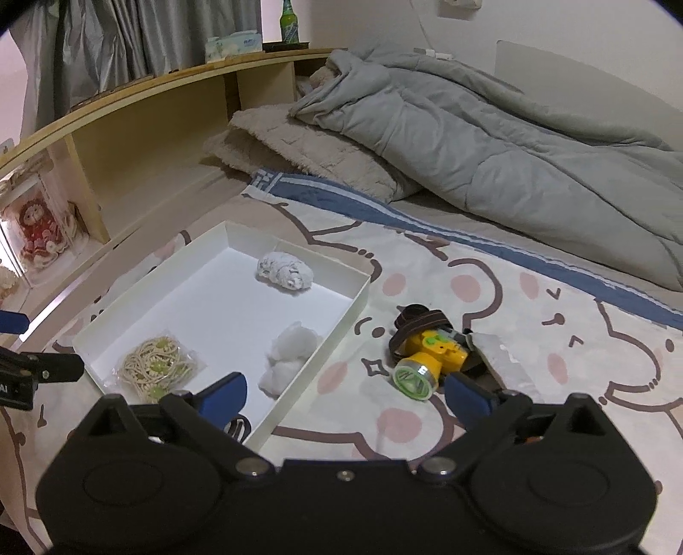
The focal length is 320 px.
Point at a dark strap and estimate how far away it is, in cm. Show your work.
Location: (416, 319)
Endpoints: (389, 342), (440, 311)
Size in the image = sqrt((440 - 389)**2 + (342 - 311)**2) = 60 px
Actual size ~ 6.9 cm
Depth = focal length * actual size / size in the image = 320 * 6.9 / 60 = 36.8 cm
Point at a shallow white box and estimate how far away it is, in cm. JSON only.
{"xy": [205, 297], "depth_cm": 42.8}
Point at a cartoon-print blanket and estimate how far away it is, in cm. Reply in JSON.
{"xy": [572, 342], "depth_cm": 35.4}
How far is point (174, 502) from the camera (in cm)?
4.1
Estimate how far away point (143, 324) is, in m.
0.382
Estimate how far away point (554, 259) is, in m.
0.496
